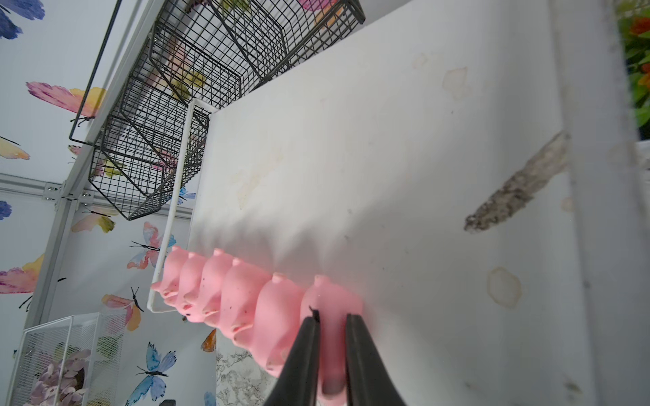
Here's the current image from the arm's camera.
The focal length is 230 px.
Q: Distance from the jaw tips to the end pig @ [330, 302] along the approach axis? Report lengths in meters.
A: 0.006
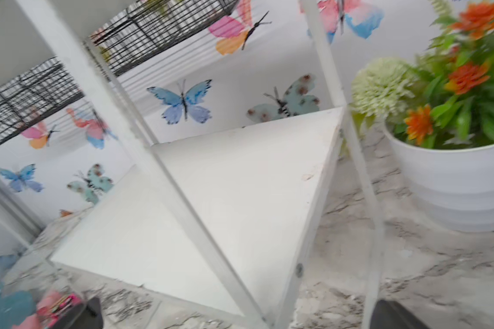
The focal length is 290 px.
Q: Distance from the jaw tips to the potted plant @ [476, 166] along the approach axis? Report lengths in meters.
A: 0.143
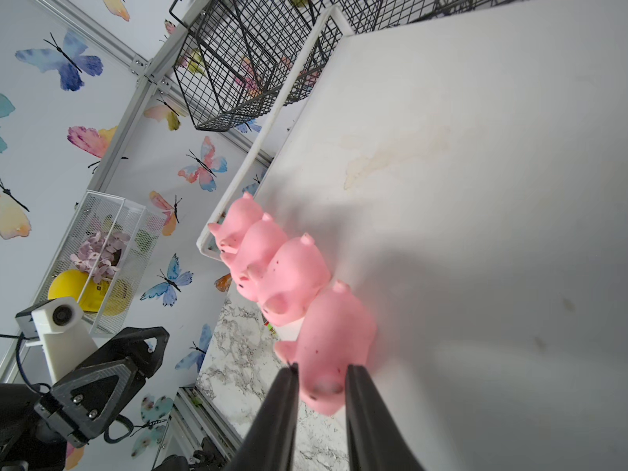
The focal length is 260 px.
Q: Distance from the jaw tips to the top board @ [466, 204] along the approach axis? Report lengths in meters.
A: 0.041
